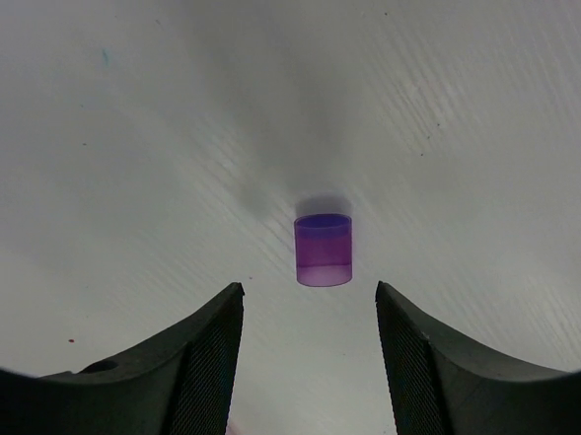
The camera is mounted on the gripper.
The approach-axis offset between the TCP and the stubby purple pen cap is 3.1 centimeters.
